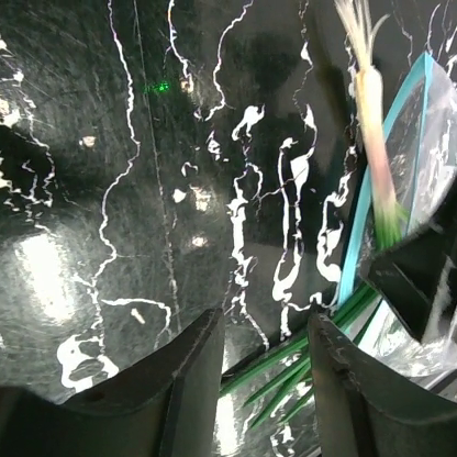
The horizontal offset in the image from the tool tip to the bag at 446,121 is 13.8 centimeters right.
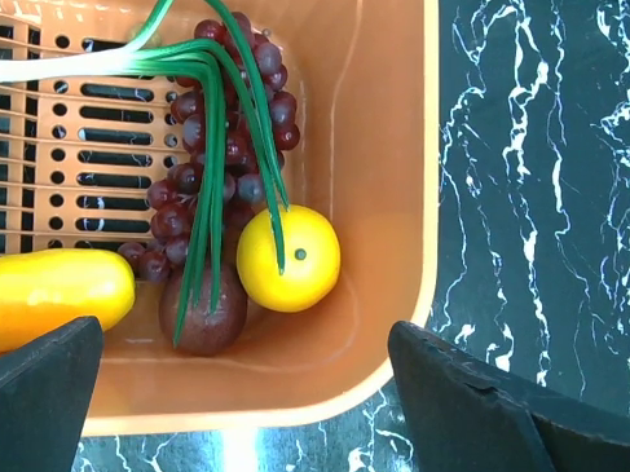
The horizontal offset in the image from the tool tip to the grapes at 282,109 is 2.1 centimeters right.
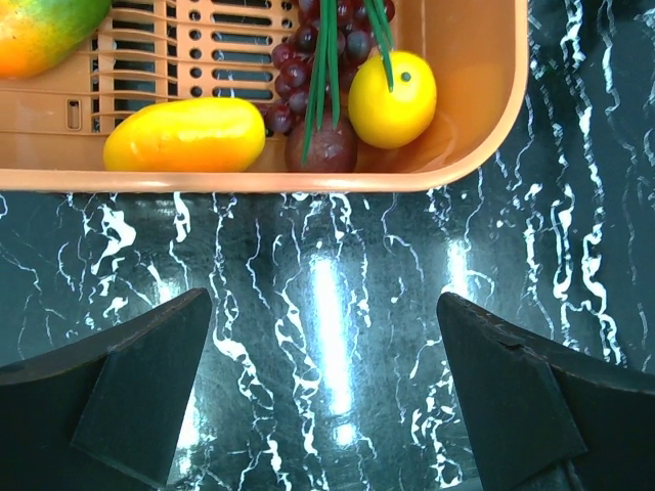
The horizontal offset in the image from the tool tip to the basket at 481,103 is 9.6 centimeters right.
